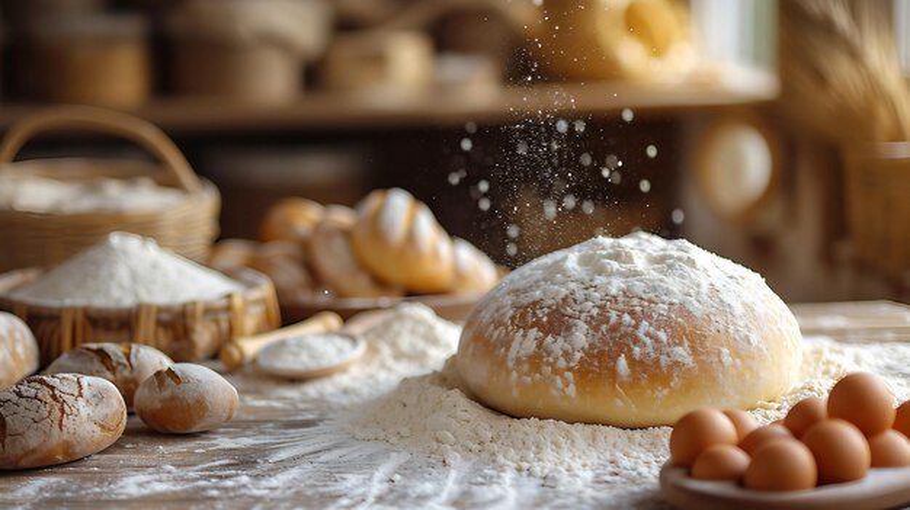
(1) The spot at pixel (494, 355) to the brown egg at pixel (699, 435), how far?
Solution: The distance is about 24 cm.
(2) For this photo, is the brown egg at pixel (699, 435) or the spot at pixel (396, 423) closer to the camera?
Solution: the brown egg at pixel (699, 435)
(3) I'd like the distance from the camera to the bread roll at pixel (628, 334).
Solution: It's about 140 cm away.
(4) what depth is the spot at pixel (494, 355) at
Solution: Around 144 cm.
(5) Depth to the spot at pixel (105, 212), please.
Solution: Approximately 199 cm.
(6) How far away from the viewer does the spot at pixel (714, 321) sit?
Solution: Approximately 141 cm.
